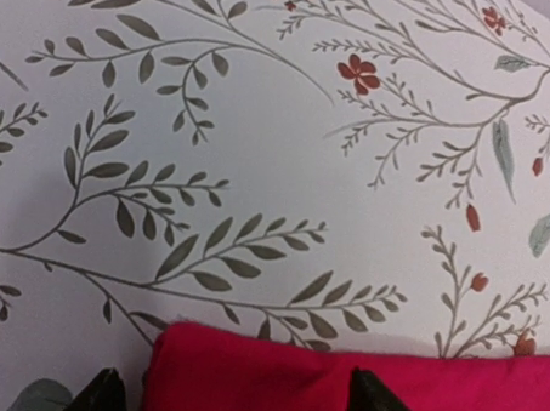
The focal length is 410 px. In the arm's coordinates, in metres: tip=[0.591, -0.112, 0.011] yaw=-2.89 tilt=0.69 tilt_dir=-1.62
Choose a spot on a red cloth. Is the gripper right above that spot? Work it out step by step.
Red cloth: at (236, 406)
Spot straight below the gripper: (229, 381)
Offset right in the image ≈ 0.002 m
Offset up in the image ≈ -0.008 m
Image right, in the arm's axes = (cos(yaw), sin(yaw)) = (cos(-2.89), sin(-2.89)) = (-0.969, -0.249)
Image up, in the arm's axes = (-sin(yaw), cos(yaw)) = (0.249, -0.969)
Move = offset right × image right + offset up × image up = 0.002 × (-0.969, -0.249) + (-0.008) × (0.249, -0.969) = (-0.004, 0.007) m
Target = tip + move = (0.591, -0.112) + (-0.004, 0.007) = (0.587, -0.105) m
Distance to move = √((-0.004)² + 0.007²) = 0.008 m
Lined up (within 0.02 m)? 0.008 < 0.02, so yes
